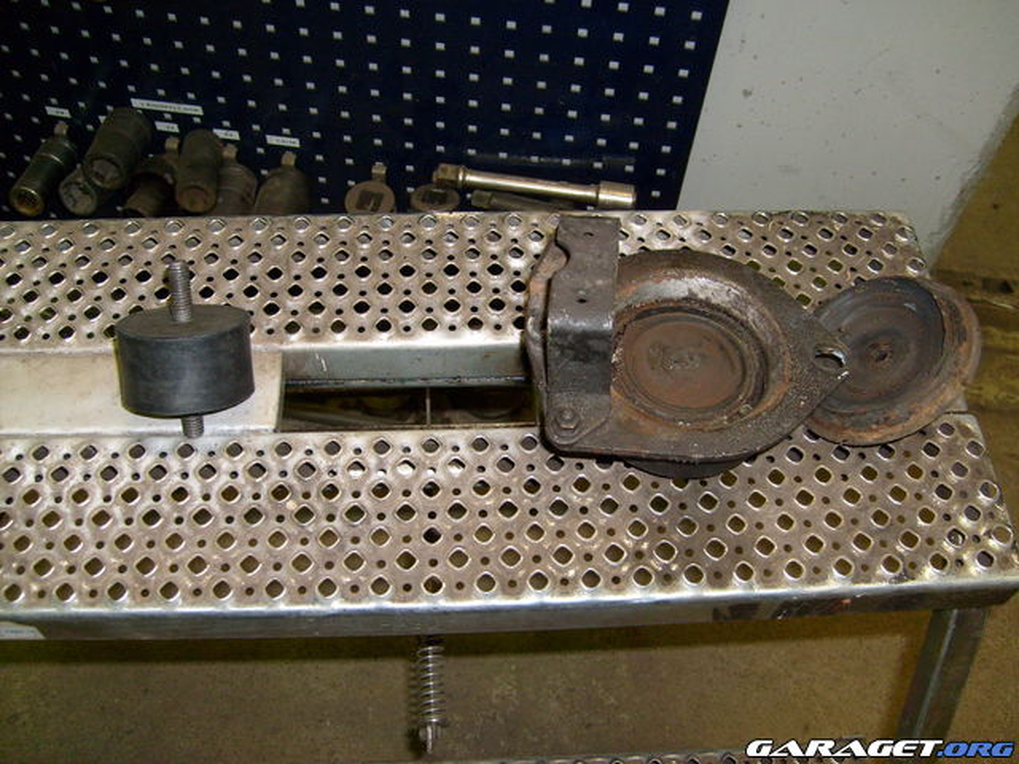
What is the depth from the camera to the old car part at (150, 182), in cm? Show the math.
Opposite edges: (174, 137), (143, 217)
Real size parallel to the image plane: about 10.8 cm
Size in the image = sqrt((174 - 143)^2 + (217 - 137)^2) = 86 px
Focal length: about 1030 px
Distance from the camera = focal length * real size / size in the image = 1030 * 10.8 / 86 = 129.3 cm
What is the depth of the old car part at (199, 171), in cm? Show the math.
Opposite edges: (204, 129), (191, 214)
Real size parallel to the image plane: about 10.4 cm
Size in the image = sqrt((204 - 191)^2 + (214 - 129)^2) = 86 px
Distance from the camera = focal length * real size / size in the image = 1030 * 10.4 / 86 = 124.6 cm
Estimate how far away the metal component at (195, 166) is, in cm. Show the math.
Opposite edges: (204, 129), (191, 214)
Real size parallel to the image plane: about 10.4 cm
Size in the image = sqrt((204 - 191)^2 + (214 - 129)^2) = 86 px
Distance from the camera = focal length * real size / size in the image = 1030 * 10.4 / 86 = 124.6 cm
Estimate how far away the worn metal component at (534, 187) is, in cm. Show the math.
Opposite edges: (433, 176), (636, 199)
Real size parallel to the image plane: about 24.7 cm
Size in the image = sqrt((636 - 433)^2 + (199 - 176)^2) = 204 px
Distance from the camera = focal length * real size / size in the image = 1030 * 24.7 / 204 = 124.7 cm
